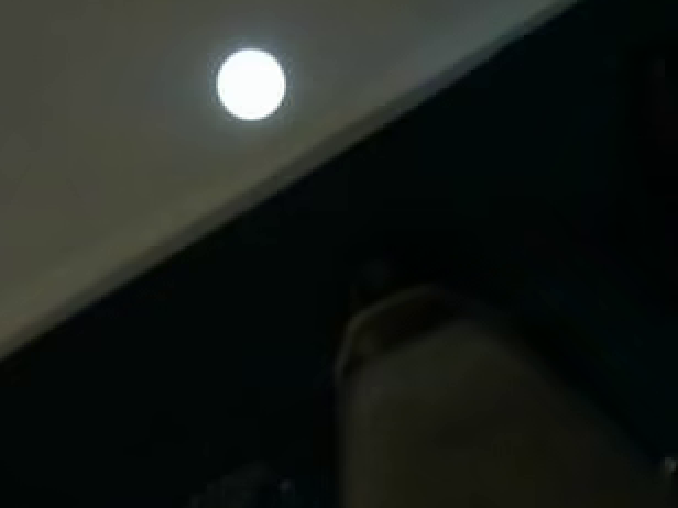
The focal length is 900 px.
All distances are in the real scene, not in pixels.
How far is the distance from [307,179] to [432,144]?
90 millimetres

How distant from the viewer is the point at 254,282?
0.64 m

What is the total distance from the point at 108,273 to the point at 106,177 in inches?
2.64

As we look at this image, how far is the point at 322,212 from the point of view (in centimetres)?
63.3

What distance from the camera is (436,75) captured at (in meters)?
0.63

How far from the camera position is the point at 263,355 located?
2.106 feet

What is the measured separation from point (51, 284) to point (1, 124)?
0.11 metres

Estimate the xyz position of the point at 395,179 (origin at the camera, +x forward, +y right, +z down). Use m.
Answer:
(0.629, 0.039, -0.051)

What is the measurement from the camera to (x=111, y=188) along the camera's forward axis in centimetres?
64.0

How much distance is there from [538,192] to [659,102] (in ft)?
0.33

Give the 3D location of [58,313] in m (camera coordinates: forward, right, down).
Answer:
(0.645, -0.198, 0.043)

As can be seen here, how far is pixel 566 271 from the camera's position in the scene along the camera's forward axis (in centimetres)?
62.4

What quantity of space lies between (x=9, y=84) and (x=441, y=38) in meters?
0.29

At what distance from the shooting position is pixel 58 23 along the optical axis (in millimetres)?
629

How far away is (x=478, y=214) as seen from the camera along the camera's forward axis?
627 millimetres

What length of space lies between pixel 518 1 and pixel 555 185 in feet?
0.42

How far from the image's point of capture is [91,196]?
64.1cm

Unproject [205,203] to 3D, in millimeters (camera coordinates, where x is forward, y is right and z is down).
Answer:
(639, -92, -34)
